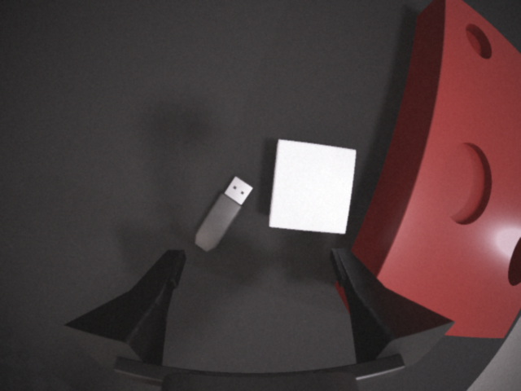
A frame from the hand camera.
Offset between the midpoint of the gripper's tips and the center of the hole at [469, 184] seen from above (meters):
0.122 metres
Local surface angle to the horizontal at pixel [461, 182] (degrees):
0°
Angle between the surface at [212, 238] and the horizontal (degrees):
0°
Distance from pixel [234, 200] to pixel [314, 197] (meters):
0.046 metres
